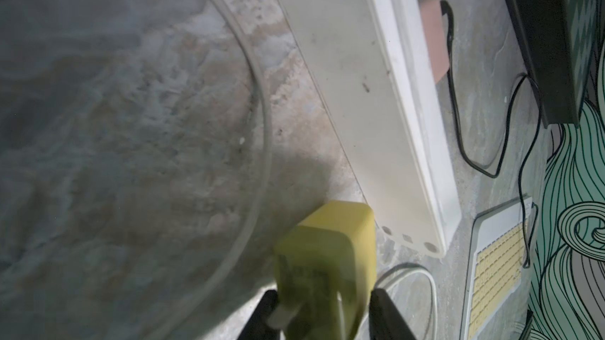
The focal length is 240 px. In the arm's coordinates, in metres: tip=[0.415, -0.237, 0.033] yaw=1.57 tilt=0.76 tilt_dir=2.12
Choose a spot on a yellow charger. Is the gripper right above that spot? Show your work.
Yellow charger: pixel (330, 243)
Where the gripper would land: (324, 300)
Error right in the picture: about -0.003 m
Error up in the picture: about 0.025 m
Picture right, in the arm's axes = (cos(yaw), sin(yaw)) = (cos(1.57), sin(1.57)) = (0.001, 1.000)
Picture up, in the arm's axes = (-sin(yaw), cos(yaw)) = (-1.000, 0.001)
Move = error right * picture right + error up * picture up = -0.003 * (0.001, 1.000) + 0.025 * (-1.000, 0.001) = (-0.025, -0.003) m
Target = tip + move = (0.415, -0.237) + (-0.025, -0.003) = (0.390, -0.240) m
Distance to move = sqrt((-0.025)^2 + (-0.003)^2) = 0.025 m
Lined up (within 0.02 m)? 0.025 >= 0.02, so no
